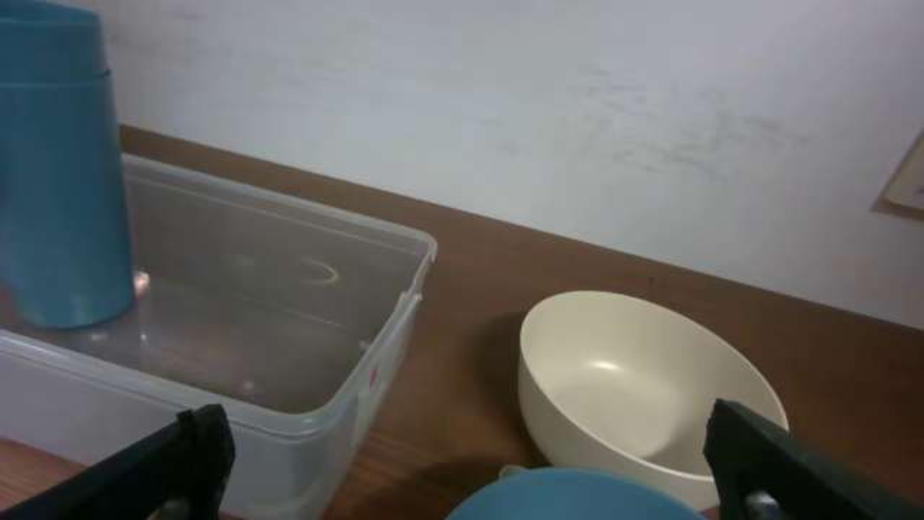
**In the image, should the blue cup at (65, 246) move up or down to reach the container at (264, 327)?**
down

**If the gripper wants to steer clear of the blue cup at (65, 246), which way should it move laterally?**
right

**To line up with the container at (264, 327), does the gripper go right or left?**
left

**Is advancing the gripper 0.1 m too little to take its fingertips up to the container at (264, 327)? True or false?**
True

